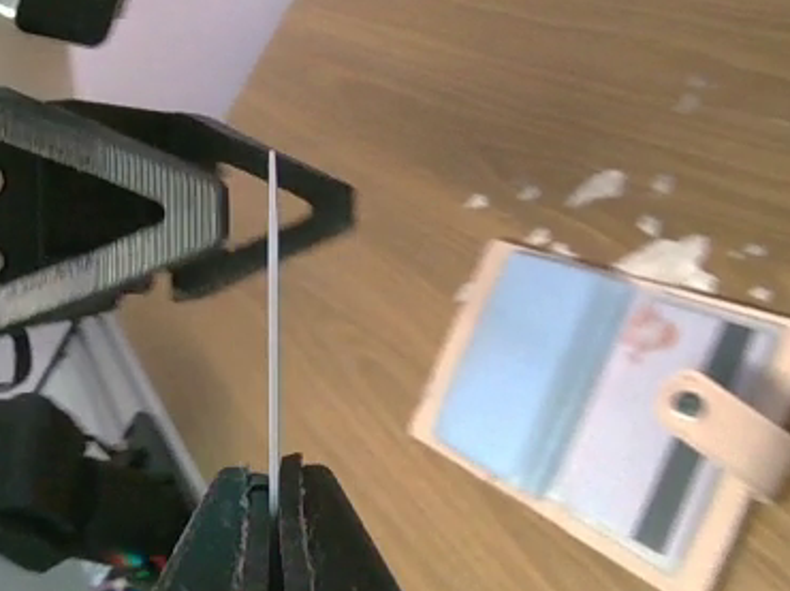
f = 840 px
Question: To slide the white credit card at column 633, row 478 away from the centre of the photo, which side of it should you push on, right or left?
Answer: left

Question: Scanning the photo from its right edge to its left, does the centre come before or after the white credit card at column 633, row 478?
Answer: after

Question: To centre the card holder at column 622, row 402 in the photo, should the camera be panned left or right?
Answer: right

